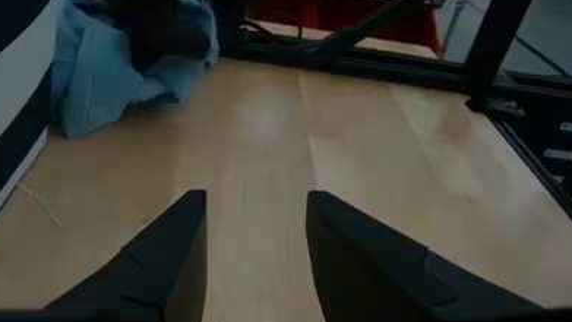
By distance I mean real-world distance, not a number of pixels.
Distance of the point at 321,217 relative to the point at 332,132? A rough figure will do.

45 centimeters

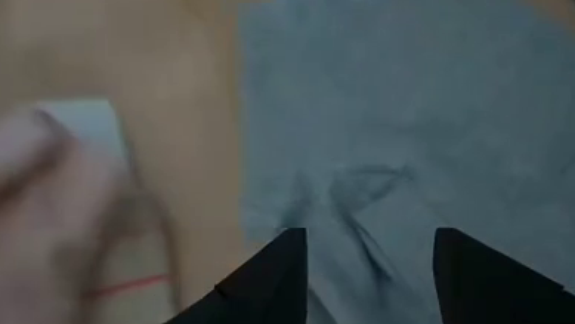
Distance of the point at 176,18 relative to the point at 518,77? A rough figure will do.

16 centimeters

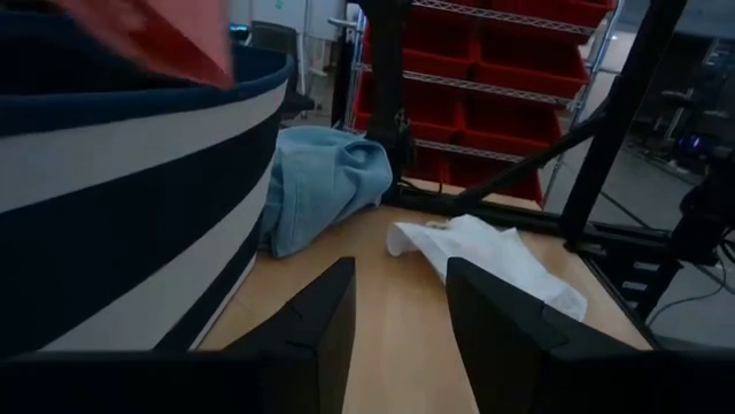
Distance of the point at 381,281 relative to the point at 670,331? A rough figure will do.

209 centimeters

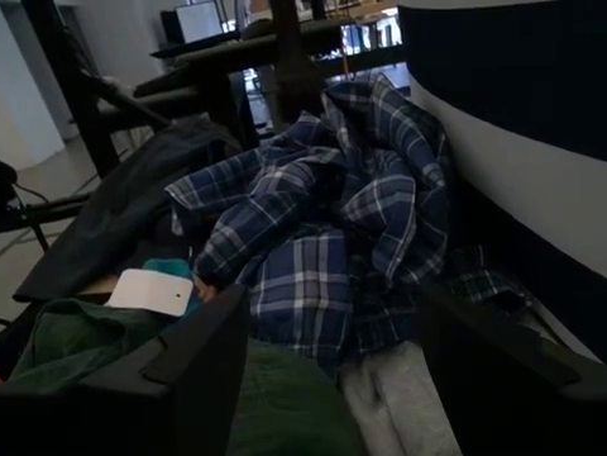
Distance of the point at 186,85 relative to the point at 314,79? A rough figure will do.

60 centimeters

